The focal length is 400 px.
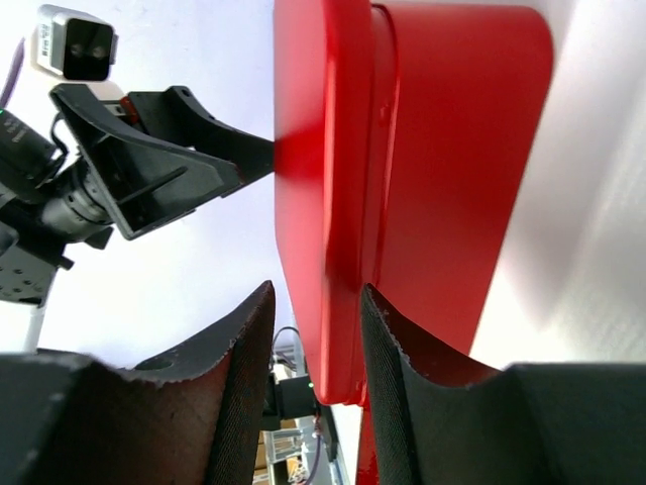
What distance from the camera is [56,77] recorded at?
0.877ft

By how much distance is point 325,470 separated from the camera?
65.7 cm

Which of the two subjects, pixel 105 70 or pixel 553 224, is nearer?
pixel 553 224

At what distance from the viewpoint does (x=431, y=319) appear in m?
0.164

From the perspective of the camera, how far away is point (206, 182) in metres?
0.237

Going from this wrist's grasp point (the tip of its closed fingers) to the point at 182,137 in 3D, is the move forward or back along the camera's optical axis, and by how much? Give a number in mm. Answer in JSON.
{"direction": "forward", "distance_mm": 176}

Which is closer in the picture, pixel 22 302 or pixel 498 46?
pixel 498 46

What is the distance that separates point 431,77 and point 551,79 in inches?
1.53

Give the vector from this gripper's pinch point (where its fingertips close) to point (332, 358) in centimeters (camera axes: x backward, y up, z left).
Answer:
(-1.6, -3.1, -0.6)

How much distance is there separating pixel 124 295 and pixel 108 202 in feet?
2.203

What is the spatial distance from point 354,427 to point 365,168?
38.8cm

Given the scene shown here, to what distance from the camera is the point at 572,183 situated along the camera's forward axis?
0.382ft

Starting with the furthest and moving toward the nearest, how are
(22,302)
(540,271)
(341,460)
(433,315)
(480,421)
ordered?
(341,460) → (22,302) → (433,315) → (540,271) → (480,421)

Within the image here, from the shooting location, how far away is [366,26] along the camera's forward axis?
0.107 metres

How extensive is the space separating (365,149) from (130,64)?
61.5cm

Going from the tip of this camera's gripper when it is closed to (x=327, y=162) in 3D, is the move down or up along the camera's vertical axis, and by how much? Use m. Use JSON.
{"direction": "up", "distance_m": 0.043}

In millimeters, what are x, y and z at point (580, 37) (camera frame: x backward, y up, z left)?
(-109, 57, -71)

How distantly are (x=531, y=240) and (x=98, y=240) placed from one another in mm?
340

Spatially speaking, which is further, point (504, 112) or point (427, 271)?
point (427, 271)

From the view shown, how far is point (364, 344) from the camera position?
0.123m

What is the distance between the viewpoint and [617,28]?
99 mm

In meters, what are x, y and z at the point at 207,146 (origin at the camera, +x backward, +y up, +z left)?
(-0.323, 0.079, 0.096)

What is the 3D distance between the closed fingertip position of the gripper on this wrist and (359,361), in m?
0.043

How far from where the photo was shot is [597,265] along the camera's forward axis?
0.365ft

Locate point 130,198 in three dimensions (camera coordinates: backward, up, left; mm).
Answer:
(-245, 27, 121)

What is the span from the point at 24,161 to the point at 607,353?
356 millimetres

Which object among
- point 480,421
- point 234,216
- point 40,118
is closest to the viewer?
point 480,421
